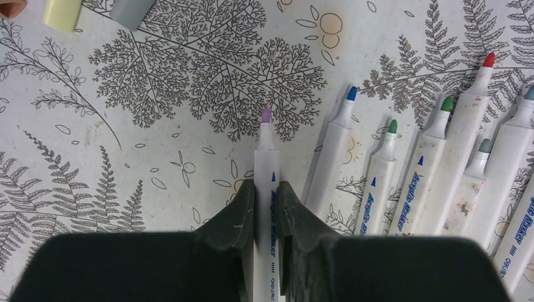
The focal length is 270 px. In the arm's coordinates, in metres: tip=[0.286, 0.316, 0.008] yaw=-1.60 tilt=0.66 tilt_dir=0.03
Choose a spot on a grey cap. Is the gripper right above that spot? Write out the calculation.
Grey cap: at (130, 18)
Going straight down, the gripper lands at: (268, 185)
Offset right in the image ~ -0.066 m
Offset up in the image ~ 0.087 m
Image right, in the arm's axes = (cos(yaw), sin(yaw)) = (cos(-1.60), sin(-1.60)) = (-0.029, -1.000)
Image up, in the arm's axes = (-sin(yaw), cos(yaw)) = (1.000, -0.029)
Move = offset right * image right + offset up * image up = -0.066 * (-0.029, -1.000) + 0.087 * (1.000, -0.029) = (0.089, 0.063) m
Target = tip + move = (0.286, 0.316) + (0.089, 0.063) = (0.375, 0.379) m
Length of the move = sqrt(0.089**2 + 0.063**2) = 0.109 m
Lined up (within 0.02 m)? 0.109 >= 0.02, so no
